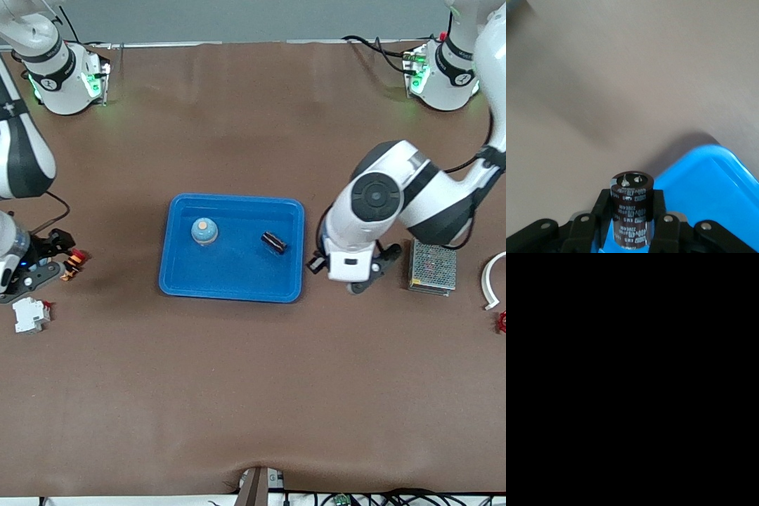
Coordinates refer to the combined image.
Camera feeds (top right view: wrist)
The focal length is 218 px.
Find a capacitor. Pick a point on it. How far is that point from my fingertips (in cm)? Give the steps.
Where the fingertips would meet: at (631, 209), depth ~ 16.4 cm
Capacitor: at (631, 209), depth ~ 14.6 cm
Ahead = object depth - fingertip depth = 14.6 - 16.4 = -1.8 cm
Right of the fingertips ~ 0.1 cm
Down from the fingertips ~ -0.7 cm
Total distance = sqrt(ahead**2 + right**2 + down**2) = sqrt((-1.8)**2 + 0.1**2 + (-0.7)**2) = 1.9 cm
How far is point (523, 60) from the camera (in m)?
0.25
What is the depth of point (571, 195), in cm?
30.0
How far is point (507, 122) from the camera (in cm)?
27.6
